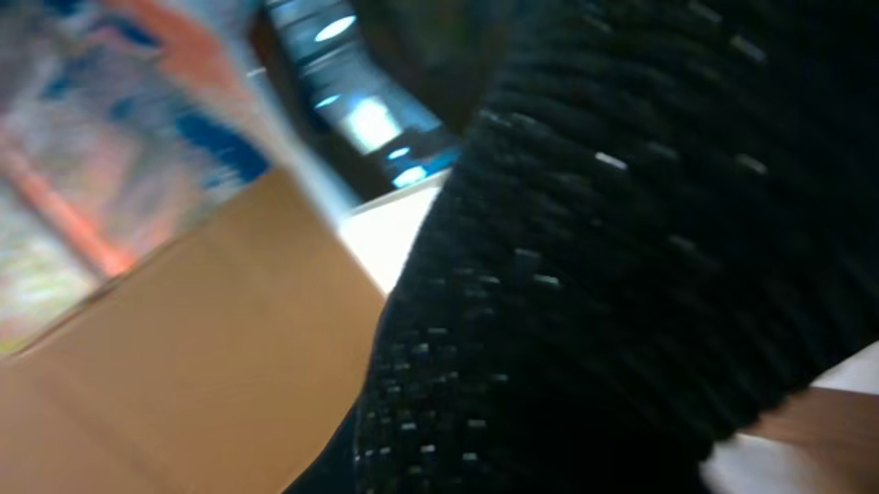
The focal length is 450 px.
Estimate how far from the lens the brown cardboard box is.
961 mm
